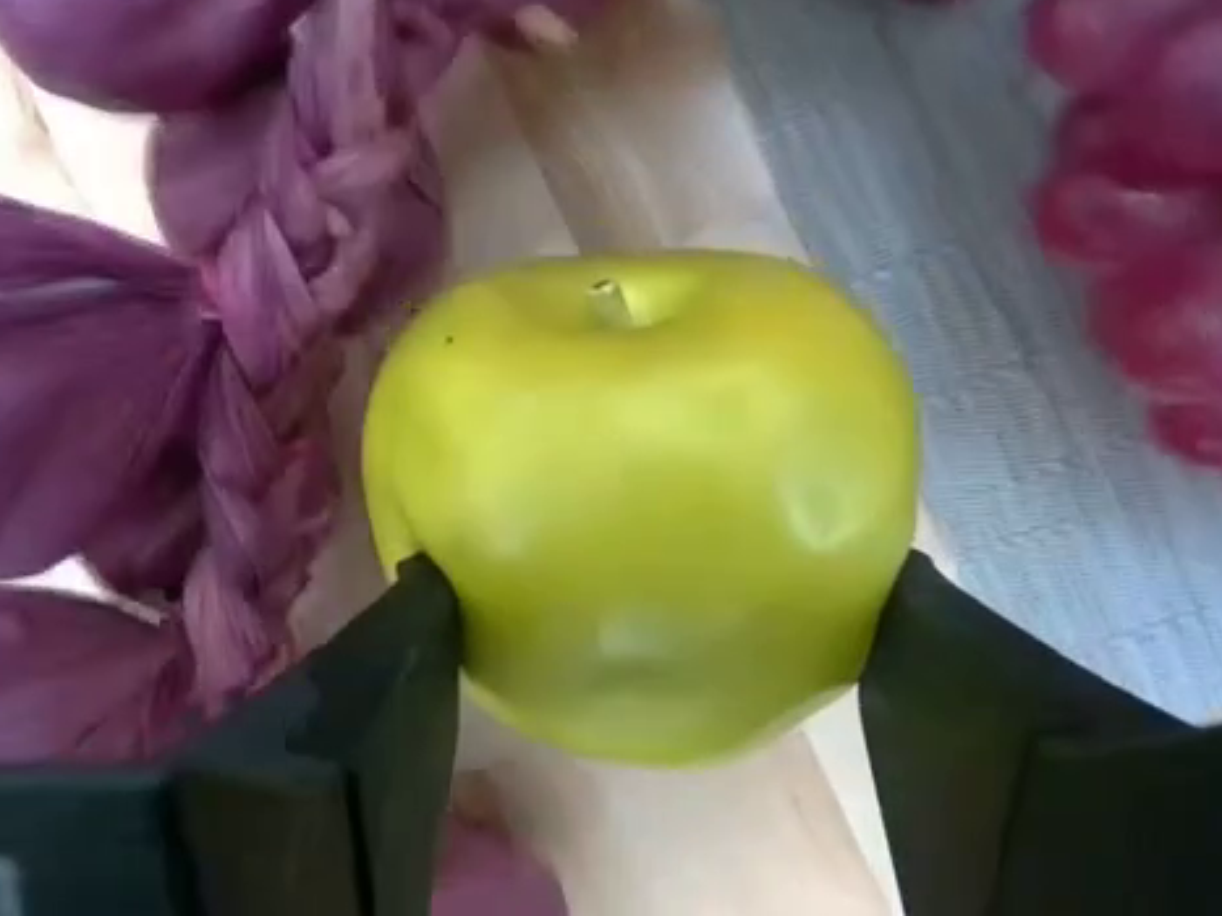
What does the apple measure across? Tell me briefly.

roughly 65 millimetres

